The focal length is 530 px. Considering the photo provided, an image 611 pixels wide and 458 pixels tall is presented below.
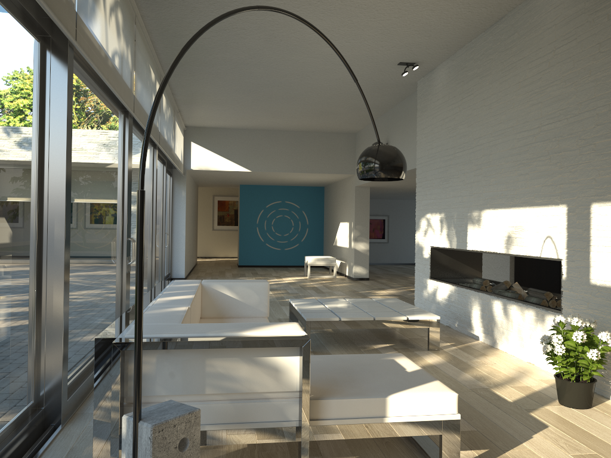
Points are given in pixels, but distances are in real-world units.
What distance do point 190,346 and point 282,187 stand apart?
12214 millimetres

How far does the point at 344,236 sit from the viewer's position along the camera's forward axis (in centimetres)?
1187

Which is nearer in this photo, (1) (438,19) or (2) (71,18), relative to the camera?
(2) (71,18)

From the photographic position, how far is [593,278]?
142 inches

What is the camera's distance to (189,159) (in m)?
10.5

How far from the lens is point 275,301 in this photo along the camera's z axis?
7745mm

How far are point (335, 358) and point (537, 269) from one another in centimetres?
680

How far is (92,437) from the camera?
272 centimetres

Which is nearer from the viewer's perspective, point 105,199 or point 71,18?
point 71,18

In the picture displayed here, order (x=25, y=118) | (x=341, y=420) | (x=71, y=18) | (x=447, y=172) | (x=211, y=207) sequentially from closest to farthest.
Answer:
(x=341, y=420) → (x=25, y=118) → (x=71, y=18) → (x=447, y=172) → (x=211, y=207)

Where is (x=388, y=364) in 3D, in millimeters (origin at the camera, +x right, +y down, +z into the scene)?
(442, 757, 2809)

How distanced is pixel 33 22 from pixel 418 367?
104 inches

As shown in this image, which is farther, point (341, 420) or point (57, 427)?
point (57, 427)

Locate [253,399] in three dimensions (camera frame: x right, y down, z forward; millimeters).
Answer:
(-216, 745, 2218)

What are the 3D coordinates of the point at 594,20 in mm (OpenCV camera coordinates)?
(1993, -1391, 3648)

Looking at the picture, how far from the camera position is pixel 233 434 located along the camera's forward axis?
2.18 meters

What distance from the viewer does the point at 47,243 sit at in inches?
112

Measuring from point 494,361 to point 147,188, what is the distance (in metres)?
4.12

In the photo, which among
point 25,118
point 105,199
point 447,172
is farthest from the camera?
point 447,172

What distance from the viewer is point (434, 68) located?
21.1 ft

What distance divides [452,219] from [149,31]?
148 inches

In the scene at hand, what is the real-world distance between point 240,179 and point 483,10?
27.4ft

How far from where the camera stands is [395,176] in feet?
9.39
